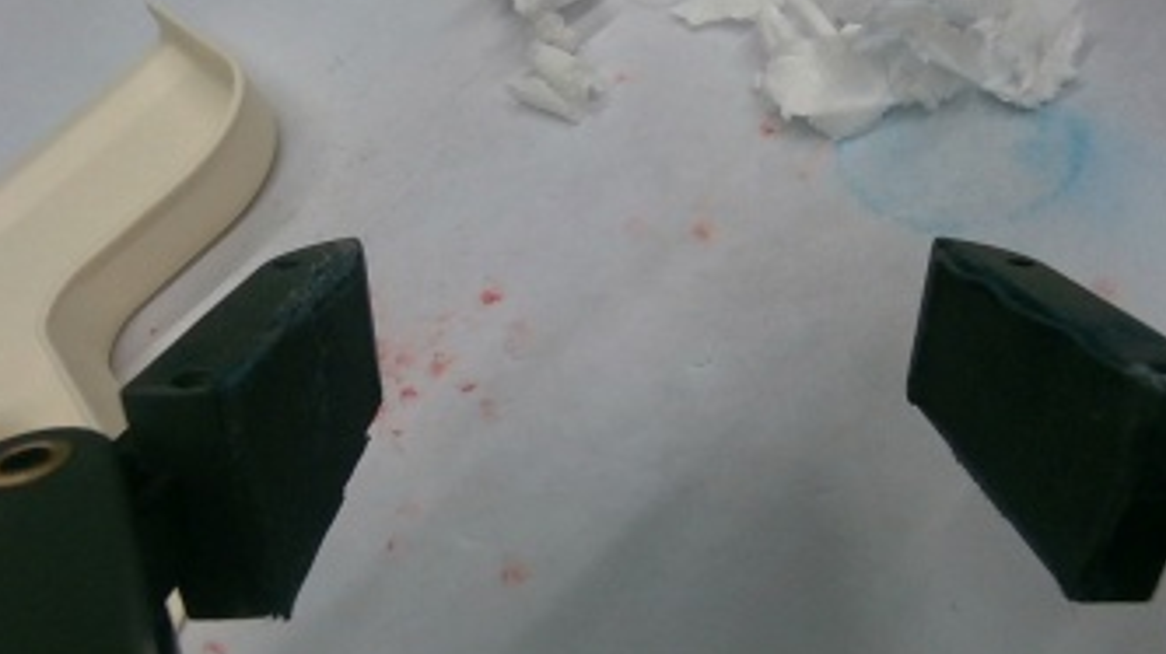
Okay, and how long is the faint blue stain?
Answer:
roughly 0.044 m
